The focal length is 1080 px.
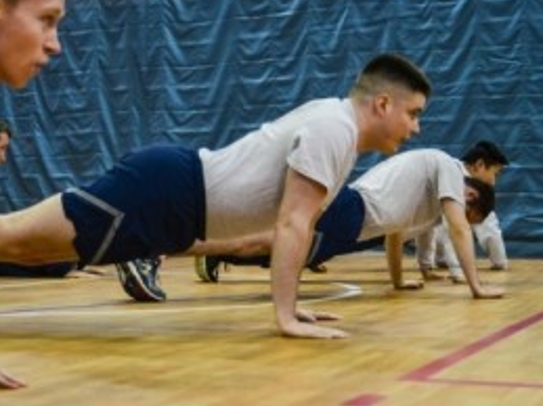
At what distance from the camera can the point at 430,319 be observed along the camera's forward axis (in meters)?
4.04

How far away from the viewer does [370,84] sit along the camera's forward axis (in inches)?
146

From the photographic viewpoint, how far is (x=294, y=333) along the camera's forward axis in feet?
11.0

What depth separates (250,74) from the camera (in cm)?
988

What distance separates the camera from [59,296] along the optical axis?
5.40m

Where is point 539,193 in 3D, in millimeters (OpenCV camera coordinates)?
(2212, -76, 9210)

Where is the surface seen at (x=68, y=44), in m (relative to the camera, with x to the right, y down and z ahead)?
(-1.99, -1.55, 10.47)

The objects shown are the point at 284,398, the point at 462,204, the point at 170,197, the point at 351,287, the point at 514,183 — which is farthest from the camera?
the point at 514,183

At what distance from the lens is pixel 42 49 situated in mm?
2084

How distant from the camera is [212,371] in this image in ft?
8.67

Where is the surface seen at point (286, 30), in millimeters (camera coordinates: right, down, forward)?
(127, -1559, 9814)

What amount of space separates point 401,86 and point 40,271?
3.95 metres

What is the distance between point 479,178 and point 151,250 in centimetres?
332

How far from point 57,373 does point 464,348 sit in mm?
1201

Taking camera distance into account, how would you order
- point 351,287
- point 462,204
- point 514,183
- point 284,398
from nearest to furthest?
point 284,398 < point 462,204 < point 351,287 < point 514,183

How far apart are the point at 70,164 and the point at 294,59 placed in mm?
2401

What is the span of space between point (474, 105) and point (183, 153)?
6038 mm

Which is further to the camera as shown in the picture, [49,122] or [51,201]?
[49,122]

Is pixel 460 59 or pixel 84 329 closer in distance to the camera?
pixel 84 329

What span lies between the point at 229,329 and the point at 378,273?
12.9 feet

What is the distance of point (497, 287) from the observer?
5587 millimetres

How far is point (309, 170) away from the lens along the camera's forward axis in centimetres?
339
